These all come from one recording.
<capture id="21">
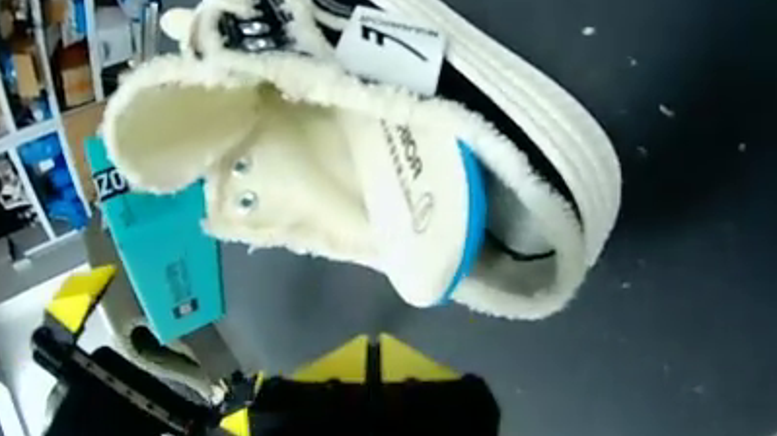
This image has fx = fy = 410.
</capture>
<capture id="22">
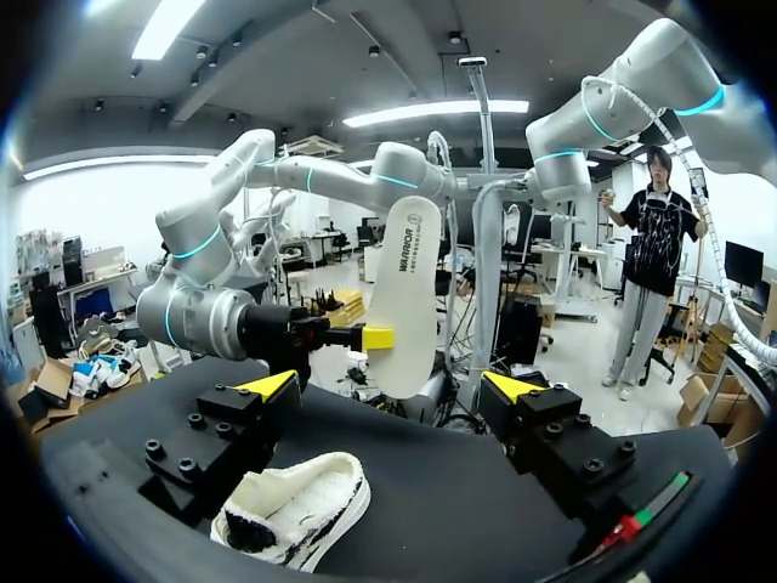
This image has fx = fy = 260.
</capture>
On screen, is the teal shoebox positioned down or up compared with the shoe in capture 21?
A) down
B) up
A)
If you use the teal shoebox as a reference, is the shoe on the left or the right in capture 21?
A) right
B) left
A)
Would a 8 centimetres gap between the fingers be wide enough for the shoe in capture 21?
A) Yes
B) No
B)
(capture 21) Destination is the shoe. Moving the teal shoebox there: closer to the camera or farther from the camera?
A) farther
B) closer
B)
